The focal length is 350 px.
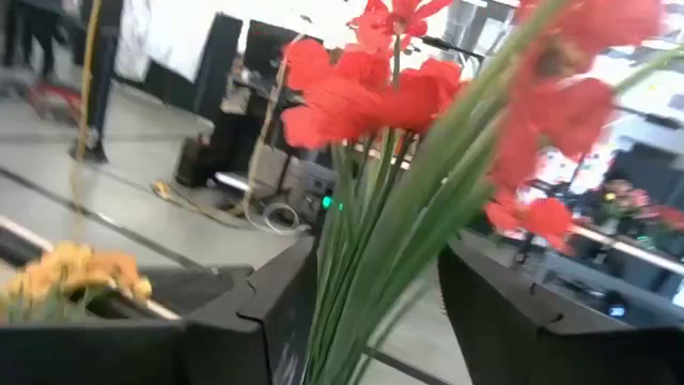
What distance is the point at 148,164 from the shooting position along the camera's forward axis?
112.33 inches

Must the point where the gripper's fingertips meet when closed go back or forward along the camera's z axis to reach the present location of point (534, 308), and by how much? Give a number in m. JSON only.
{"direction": "back", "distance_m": 0.047}

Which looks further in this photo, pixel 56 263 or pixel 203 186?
pixel 203 186

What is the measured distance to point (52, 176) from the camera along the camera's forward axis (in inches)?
83.60

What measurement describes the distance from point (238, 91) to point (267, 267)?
3.026m

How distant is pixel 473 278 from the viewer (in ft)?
0.261

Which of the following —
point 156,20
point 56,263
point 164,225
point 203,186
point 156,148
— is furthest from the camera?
point 156,20

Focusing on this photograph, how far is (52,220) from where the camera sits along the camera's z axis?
67.70 inches

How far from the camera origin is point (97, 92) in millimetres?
2423

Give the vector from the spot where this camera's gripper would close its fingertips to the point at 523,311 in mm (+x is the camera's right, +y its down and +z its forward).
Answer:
(22, 3, -47)

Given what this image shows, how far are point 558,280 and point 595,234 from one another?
1.527ft

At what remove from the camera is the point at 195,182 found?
2719 millimetres

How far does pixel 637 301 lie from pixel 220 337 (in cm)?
340.5

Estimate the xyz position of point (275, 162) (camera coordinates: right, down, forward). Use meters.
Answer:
(-0.621, -0.280, 3.007)

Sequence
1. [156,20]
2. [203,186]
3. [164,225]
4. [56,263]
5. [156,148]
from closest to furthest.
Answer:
[56,263] → [164,225] → [203,186] → [156,148] → [156,20]

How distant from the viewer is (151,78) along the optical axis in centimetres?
463.5

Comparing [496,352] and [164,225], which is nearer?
[496,352]

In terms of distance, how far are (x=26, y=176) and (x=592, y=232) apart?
3950mm

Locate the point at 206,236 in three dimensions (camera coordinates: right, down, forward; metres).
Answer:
(-0.869, 0.265, 2.135)

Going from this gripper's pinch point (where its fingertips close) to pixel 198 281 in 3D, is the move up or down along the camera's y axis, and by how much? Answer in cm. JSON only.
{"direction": "down", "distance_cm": 18.5}

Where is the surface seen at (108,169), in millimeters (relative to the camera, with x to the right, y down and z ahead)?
(-1745, -181, 2500)

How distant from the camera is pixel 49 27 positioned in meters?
2.982

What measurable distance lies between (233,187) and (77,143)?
1269mm

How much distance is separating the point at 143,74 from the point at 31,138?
2.484 metres

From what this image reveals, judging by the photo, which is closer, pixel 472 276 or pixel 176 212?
pixel 472 276

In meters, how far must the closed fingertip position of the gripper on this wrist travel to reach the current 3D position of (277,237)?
2.434

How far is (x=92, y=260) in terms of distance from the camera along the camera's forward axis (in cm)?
30.6
